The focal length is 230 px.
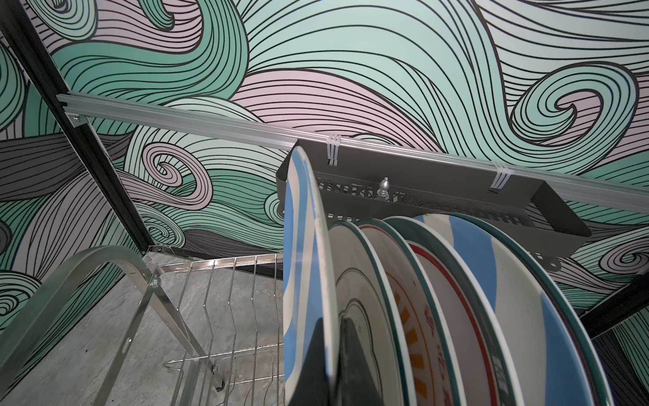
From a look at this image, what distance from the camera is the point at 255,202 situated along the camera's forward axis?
545 mm

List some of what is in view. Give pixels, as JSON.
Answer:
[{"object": "striped plate", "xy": [305, 263]}]

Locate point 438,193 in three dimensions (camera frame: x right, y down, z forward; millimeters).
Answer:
(183, -11, 399)

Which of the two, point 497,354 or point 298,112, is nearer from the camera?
point 497,354

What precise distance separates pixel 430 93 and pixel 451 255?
0.962 feet

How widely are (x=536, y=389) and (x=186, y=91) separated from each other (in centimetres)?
54.8

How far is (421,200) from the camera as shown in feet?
1.287

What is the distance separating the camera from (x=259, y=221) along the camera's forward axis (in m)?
0.578

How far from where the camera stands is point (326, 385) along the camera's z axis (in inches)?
2.41

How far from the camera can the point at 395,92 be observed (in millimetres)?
357

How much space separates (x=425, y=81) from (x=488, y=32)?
8.8 cm

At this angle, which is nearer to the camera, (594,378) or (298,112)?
(594,378)

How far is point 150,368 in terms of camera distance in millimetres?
452

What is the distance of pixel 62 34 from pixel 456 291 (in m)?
0.667

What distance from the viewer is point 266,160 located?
473 mm

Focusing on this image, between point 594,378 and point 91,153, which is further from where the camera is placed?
point 91,153

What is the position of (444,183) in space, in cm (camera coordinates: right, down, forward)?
(18.7, -2.5, 38.7)

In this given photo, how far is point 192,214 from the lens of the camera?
0.603m
